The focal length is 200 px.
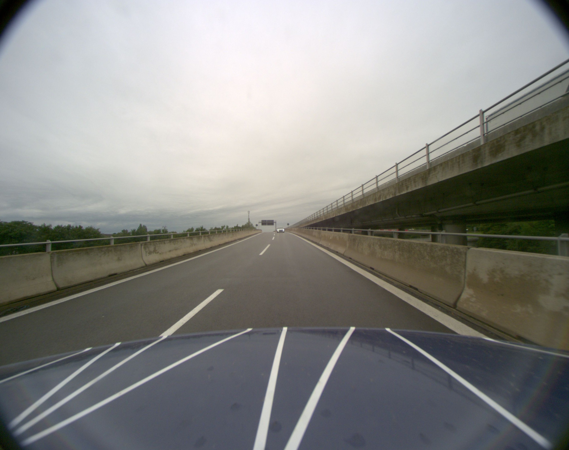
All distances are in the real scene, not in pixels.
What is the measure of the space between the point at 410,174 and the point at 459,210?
2.70m

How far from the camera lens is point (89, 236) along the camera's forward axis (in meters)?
64.5

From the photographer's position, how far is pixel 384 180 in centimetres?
1214

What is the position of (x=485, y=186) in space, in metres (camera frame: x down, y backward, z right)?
(-1.68, -8.26, 8.26)

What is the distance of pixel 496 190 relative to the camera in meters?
8.75

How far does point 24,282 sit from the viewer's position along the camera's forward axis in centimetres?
465

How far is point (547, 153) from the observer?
457 cm

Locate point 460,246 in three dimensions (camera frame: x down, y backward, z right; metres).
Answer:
(1.10, -11.57, 10.10)

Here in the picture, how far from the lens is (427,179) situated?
26.9 feet

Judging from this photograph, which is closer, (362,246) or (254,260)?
(362,246)

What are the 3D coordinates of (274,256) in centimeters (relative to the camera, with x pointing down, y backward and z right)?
(160, -1091, -63)

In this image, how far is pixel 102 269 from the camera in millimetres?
6497

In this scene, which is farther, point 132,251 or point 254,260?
point 254,260

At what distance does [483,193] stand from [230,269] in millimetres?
11960

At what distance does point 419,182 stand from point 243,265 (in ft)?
27.9

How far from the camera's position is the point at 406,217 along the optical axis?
12999 millimetres

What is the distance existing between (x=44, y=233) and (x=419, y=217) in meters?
95.0

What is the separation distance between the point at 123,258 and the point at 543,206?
15651 mm

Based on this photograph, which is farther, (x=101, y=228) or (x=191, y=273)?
(x=101, y=228)

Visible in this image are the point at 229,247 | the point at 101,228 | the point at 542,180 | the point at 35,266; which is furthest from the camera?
the point at 101,228

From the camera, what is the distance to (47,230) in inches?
2388

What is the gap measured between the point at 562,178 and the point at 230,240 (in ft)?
68.4

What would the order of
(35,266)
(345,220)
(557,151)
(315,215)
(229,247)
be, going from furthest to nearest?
(315,215) → (345,220) → (229,247) → (35,266) → (557,151)
